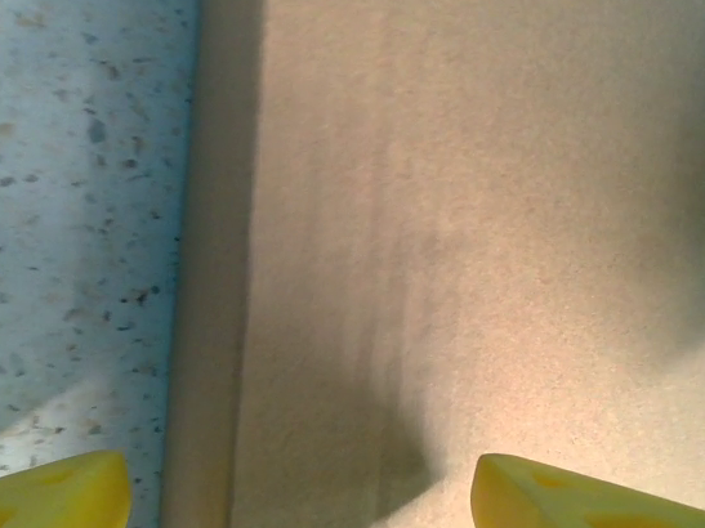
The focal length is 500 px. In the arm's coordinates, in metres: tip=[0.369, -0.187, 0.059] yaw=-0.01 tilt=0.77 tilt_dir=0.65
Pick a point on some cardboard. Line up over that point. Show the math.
Cardboard: pixel (442, 269)
Going straight down, the gripper lands at: (299, 478)
Error right in the image ≈ 0.028 m
Error up in the image ≈ 0.039 m
Image right, in the arm's axes = (cos(yaw), sin(yaw)) = (cos(-0.01), sin(-0.01)) = (1.000, -0.010)
Image up, in the arm's axes = (-sin(yaw), cos(yaw)) = (0.010, 1.000)
Move = error right × image right + error up × image up = 0.028 × (1.000, -0.010) + 0.039 × (0.010, 1.000) = (0.028, 0.039) m
Target = tip + move = (0.369, -0.187) + (0.028, 0.039) = (0.397, -0.148) m
Distance to move = √(0.028² + 0.039²) = 0.048 m
Lined up already (within 0.02 m)? 0.048 ≥ 0.02, so no
